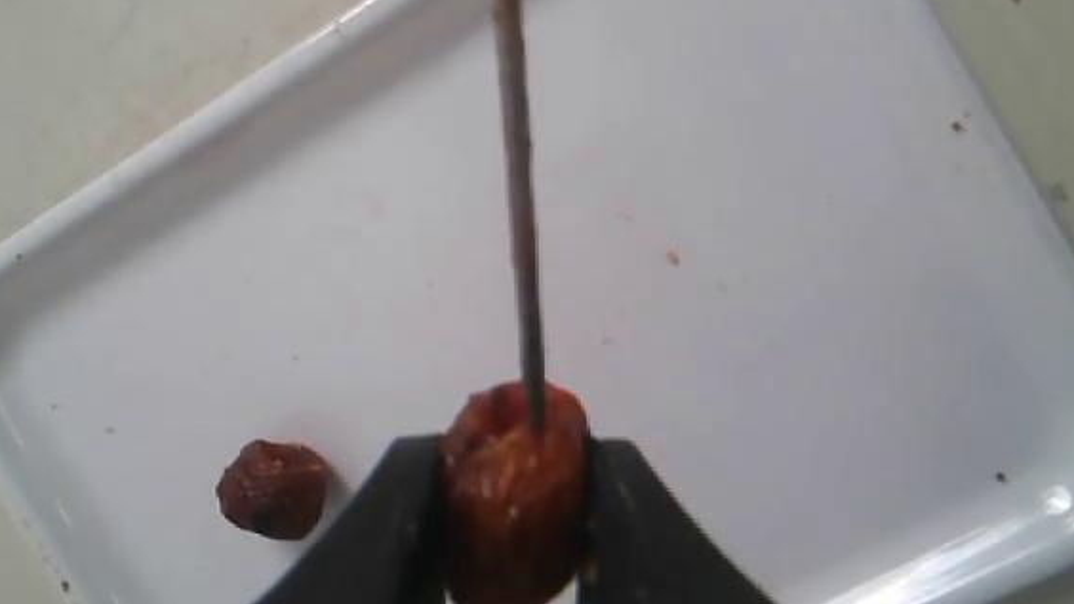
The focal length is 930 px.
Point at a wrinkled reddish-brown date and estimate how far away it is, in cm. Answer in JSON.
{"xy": [517, 481], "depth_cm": 10.8}
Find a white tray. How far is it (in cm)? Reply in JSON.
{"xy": [867, 376], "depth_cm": 22.1}
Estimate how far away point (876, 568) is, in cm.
22.6
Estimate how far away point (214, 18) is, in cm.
23.7
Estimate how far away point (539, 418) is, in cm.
11.4
